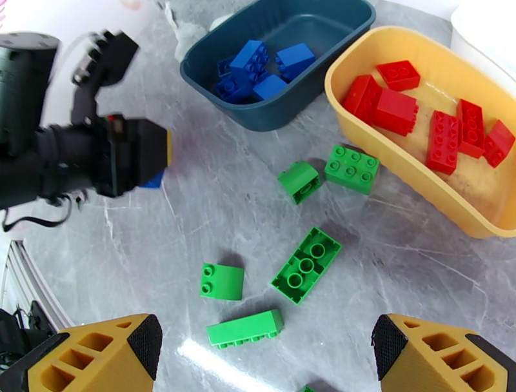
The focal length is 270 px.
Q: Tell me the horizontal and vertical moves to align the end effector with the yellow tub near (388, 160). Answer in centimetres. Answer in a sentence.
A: To line the gripper up with the yellow tub near (388, 160), it should move 11.0 centimeters right and 1.0 centimeters up.
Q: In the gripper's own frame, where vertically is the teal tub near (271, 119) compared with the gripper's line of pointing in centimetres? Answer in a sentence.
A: Looking through the wrist camera, the vertical separation between the gripper's forward line and the teal tub near (271, 119) is 3.2 centimeters up.
